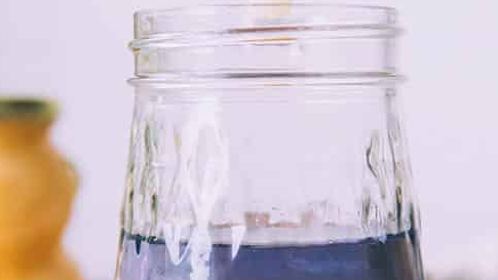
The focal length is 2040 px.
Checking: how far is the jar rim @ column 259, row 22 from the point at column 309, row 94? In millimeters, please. 24 millimeters
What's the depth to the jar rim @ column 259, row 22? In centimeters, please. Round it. 54 centimeters
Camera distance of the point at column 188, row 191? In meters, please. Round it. 0.54 meters
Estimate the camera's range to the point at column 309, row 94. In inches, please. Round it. 21 inches
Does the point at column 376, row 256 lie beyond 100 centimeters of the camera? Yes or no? no
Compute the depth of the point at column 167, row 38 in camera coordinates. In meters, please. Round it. 0.54 meters
